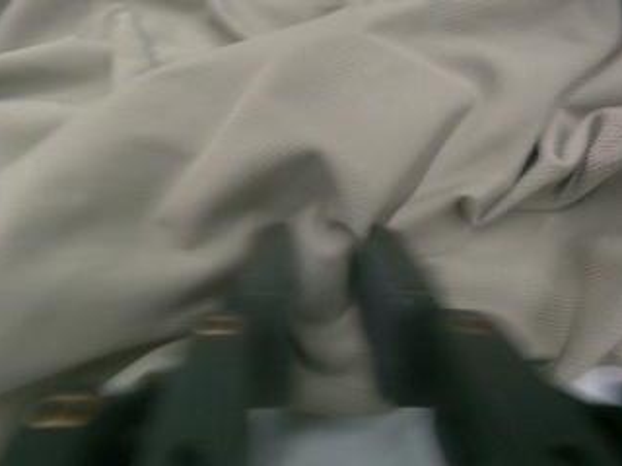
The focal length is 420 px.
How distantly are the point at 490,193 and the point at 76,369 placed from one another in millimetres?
102

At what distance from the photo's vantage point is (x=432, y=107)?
0.10m

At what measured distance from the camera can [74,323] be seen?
3.30 inches

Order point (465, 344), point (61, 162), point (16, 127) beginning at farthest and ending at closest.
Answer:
1. point (16, 127)
2. point (61, 162)
3. point (465, 344)

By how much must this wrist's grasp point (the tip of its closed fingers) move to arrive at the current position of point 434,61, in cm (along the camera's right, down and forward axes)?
(3.1, -5.3, 0.3)

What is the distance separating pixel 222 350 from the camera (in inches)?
2.53

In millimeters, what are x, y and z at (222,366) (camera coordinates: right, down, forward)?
(-13, 20, 61)

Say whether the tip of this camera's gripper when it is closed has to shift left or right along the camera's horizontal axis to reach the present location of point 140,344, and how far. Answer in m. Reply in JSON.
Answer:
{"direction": "left", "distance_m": 0.039}

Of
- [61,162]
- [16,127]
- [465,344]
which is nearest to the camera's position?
[465,344]

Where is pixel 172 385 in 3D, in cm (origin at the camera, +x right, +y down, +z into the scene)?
(-2.0, 2.1, 5.8)

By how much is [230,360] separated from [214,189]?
1.68 inches

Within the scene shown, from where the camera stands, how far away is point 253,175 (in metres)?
0.09

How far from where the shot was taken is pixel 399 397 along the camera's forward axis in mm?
78

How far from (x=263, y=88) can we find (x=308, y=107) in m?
0.01

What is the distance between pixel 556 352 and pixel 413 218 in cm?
4.2

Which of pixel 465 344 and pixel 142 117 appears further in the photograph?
pixel 142 117

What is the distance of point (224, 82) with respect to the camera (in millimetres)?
97

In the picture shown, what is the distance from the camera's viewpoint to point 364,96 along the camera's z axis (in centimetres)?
10.0

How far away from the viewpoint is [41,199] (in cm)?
8.5

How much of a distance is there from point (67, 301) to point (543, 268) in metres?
0.10

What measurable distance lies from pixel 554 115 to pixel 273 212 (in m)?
0.08

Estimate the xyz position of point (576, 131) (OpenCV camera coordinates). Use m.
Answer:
(0.069, -0.027, 0.114)

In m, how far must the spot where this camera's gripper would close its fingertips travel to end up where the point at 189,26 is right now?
0.10

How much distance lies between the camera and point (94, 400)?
0.06 metres

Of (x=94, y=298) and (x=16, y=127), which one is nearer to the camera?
(x=94, y=298)

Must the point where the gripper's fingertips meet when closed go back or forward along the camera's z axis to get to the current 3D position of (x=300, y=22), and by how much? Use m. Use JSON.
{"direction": "forward", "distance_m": 0.034}
